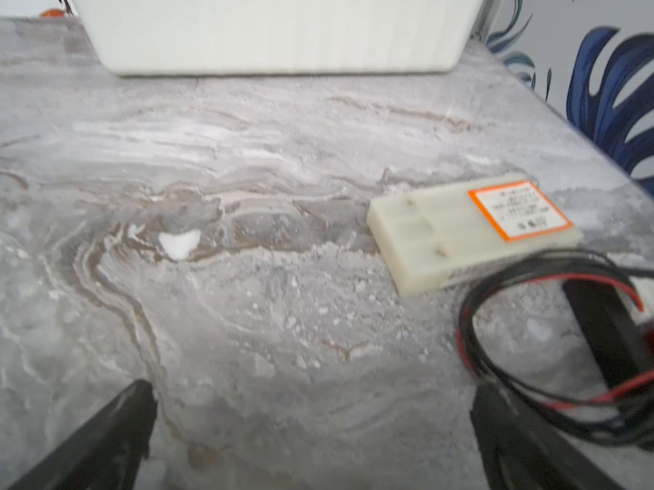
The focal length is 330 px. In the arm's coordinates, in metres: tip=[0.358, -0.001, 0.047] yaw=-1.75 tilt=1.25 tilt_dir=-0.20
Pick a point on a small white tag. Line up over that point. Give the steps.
Small white tag: at (517, 209)
Going straight down, the gripper lands at: (313, 435)
Gap right in the picture ≈ 0.108 m
Gap up in the picture ≈ 0.095 m
Picture right, in the arm's axes = (cos(yaw), sin(yaw)) = (cos(-1.75), sin(-1.75)) = (-0.178, -0.984)
Picture up, in the arm's axes = (-sin(yaw), cos(yaw)) = (0.984, -0.178)
Move = gap right × picture right + gap up × picture up = 0.108 × (-0.178, -0.984) + 0.095 × (0.984, -0.178) = (0.074, -0.123) m
New position = tip + move = (0.358, -0.001) + (0.074, -0.123) = (0.432, -0.124) m
Distance to move = √(0.074² + (-0.123)²) = 0.144 m
Lined up already (within 0.02 m)? 0.144 ≥ 0.02, so no
